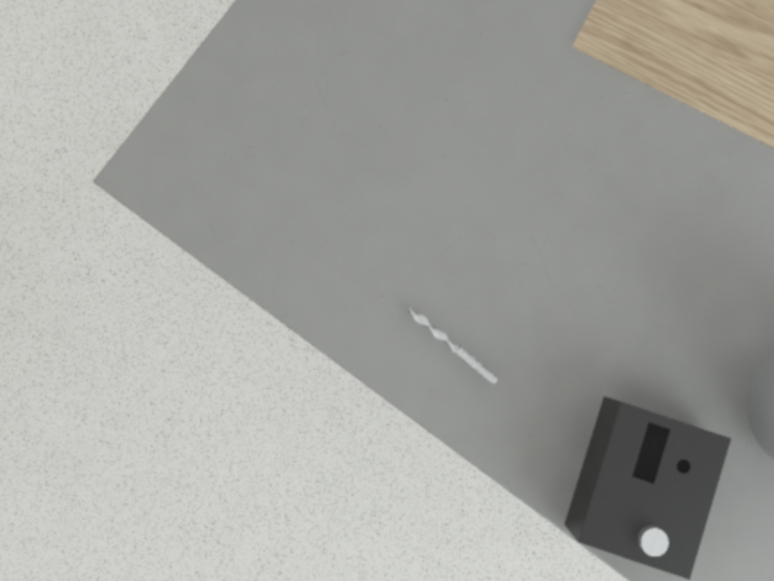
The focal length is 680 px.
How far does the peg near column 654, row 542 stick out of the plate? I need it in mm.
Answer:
7 mm.
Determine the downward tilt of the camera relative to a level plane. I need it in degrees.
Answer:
85°.
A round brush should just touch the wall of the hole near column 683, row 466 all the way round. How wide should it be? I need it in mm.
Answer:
10 mm.
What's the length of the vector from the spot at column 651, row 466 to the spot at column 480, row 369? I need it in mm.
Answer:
138 mm.
